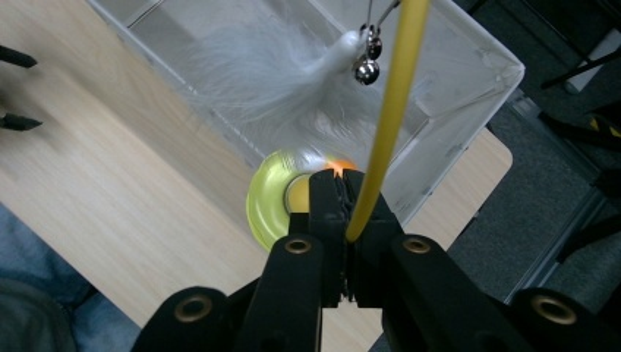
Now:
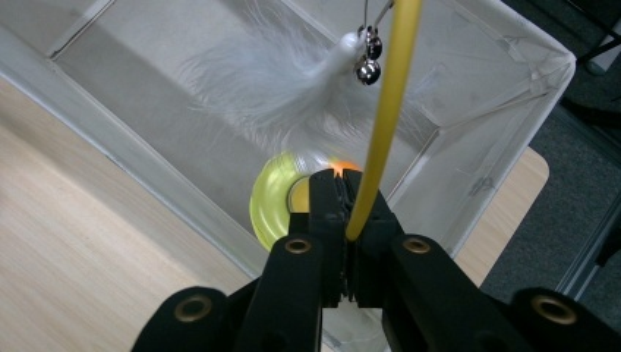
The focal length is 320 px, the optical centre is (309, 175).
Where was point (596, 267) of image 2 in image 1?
[556, 264]
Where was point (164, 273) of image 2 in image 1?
[202, 213]
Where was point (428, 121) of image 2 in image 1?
[420, 111]
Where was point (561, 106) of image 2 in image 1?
[539, 119]
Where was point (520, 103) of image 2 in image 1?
[487, 97]
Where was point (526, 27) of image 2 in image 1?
[493, 42]
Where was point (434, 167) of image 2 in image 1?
[422, 146]
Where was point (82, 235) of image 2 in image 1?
[137, 177]
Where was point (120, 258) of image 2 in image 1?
[167, 199]
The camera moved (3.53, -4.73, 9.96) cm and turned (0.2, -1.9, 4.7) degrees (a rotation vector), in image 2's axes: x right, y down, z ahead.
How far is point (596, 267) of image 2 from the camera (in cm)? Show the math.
Same point in image 1: (556, 264)
Lens distortion: small
Corrected for the turn = (556, 264) rotated by (-0.2, 1.9, -4.7) degrees = (580, 246)
Parallax in y = 246 - 267 = -21 px
Pixels from centre = 246 - 175 = 71 px
Depth = (focal length * move down - pixels from centre * move ahead) / parallax = (320 * (-4.73) - 71 * 9.96) / (-21) = (-1513.6 - 707.16) / (-21) = -2220.76 / (-21) = 105.8 cm
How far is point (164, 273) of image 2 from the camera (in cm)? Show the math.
Same point in image 1: (202, 213)
Lens distortion: small
Corrected for the turn = (202, 213) rotated by (-0.2, 1.9, -4.7) degrees = (217, 222)
Parallax in x = 217 - 164 = 53 px
Pixels from centre = 217 - 309 = -92 px
Depth = (focal length * move right - pixels from centre * move ahead) / parallax = (320 * 3.53 - (-92) * 9.96) / 53 = (1129.6 - (-916.32)) / 53 = 2045.92 / 53 = 38.6 cm
